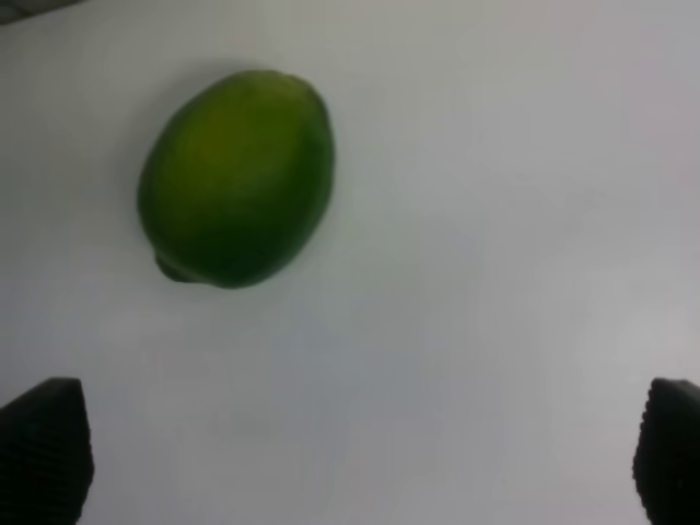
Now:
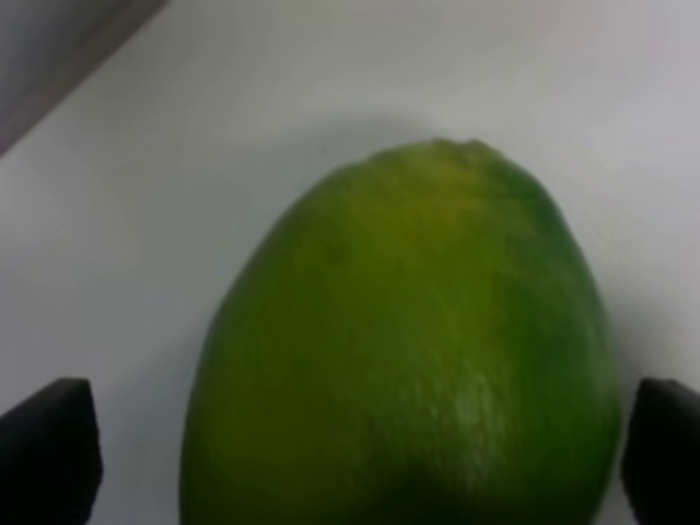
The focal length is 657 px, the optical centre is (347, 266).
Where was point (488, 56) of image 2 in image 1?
[360, 46]
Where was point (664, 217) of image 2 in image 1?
[408, 136]
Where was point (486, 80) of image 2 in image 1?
[357, 56]
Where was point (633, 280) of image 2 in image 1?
[390, 159]
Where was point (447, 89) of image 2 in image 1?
[340, 54]
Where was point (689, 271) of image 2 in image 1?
[411, 161]
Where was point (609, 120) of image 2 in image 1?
[399, 90]
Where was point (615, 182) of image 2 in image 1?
[394, 116]
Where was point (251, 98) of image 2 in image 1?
[246, 25]
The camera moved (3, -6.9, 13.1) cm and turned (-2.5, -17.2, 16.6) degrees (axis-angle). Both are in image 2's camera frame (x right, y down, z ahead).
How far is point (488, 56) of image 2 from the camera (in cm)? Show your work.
Same point in image 1: (360, 46)
Lens distortion: small
With the camera's turn undone = (360, 46) rotated by (2.5, 17.2, -16.6) degrees = (490, -19)
Disparity in y = -19 - 56 = -75 px
Pixels from centre = -19 - 266 = -285 px
Depth = (focal length * move down - pixels from centre * move ahead) / disparity = (657 * (-6.9) - (-285) * 13.1) / (-75) = (-4533.3 - (-3733.5)) / (-75) = -799.8 / (-75) = 10.7 cm
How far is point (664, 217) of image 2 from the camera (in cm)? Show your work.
Same point in image 1: (408, 136)
Lens distortion: small
With the camera's turn undone = (408, 136) rotated by (2.5, 17.2, -16.6) degrees = (569, 53)
Disparity in y = 53 - 217 = -164 px
Pixels from centre = 53 - 266 = -213 px
Depth = (focal length * move down - pixels from centre * move ahead) / disparity = (657 * (-6.9) - (-213) * 13.1) / (-164) = (-4533.3 - (-2790.3)) / (-164) = -1743 / (-164) = 10.6 cm
